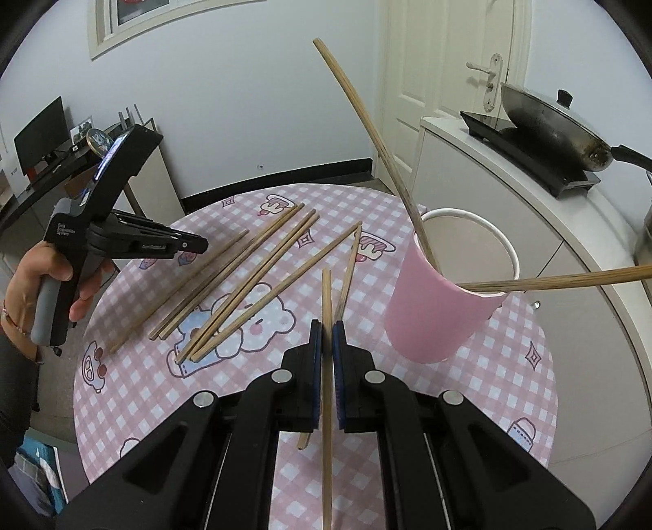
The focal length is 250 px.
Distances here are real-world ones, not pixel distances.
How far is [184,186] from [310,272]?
1552mm

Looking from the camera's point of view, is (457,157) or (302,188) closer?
(302,188)

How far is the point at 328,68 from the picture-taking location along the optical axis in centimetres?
114.5

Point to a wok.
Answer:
(550,131)

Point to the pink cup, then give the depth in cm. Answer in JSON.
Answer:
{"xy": [440, 314], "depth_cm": 14.5}

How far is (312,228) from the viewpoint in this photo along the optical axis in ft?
1.047

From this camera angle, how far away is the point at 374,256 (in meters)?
0.286

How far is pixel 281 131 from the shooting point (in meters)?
1.386

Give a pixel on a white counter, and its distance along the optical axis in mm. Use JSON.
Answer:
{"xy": [530, 212], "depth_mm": 297}

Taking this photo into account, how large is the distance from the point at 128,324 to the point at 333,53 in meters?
1.585

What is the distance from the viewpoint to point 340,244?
0.983 feet

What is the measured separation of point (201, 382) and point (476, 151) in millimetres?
527

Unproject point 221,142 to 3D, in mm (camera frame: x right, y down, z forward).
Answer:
(-623, -751, 1302)

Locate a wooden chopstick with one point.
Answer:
(326, 302)

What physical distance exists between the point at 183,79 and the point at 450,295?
5.113 feet

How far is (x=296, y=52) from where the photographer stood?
1023 millimetres

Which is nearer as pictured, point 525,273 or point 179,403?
point 179,403

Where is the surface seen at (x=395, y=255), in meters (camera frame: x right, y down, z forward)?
(0.082, -0.012, 0.286)

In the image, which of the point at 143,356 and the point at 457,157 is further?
the point at 457,157

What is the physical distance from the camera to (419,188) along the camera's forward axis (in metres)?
0.574

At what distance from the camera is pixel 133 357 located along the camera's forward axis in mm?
198
